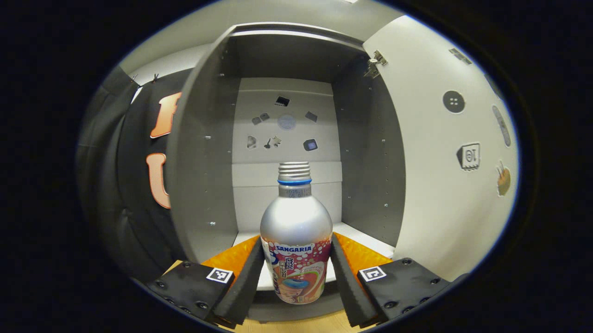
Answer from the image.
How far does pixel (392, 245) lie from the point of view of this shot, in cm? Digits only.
24.8
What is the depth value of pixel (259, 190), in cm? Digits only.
44.4
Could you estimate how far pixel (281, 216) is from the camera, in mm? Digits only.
104
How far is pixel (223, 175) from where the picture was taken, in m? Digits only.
0.336
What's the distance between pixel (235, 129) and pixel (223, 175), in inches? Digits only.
7.6
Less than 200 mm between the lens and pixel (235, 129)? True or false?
False
